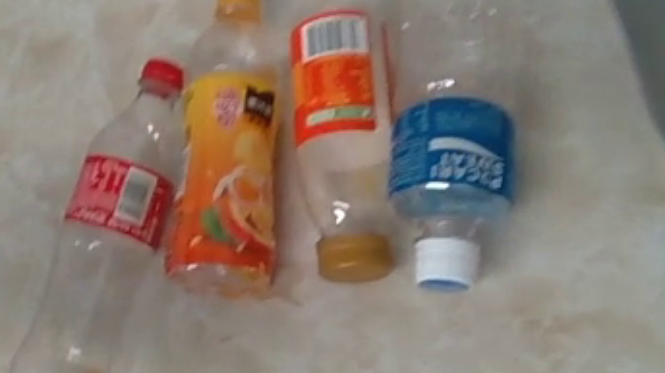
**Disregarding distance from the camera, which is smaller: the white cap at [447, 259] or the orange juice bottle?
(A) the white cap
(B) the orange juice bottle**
(A)

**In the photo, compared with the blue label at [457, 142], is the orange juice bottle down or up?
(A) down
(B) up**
(A)

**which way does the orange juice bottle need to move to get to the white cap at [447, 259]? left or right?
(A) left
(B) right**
(B)

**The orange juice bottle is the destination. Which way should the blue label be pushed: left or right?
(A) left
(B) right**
(A)

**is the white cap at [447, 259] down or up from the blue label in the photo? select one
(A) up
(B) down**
(B)

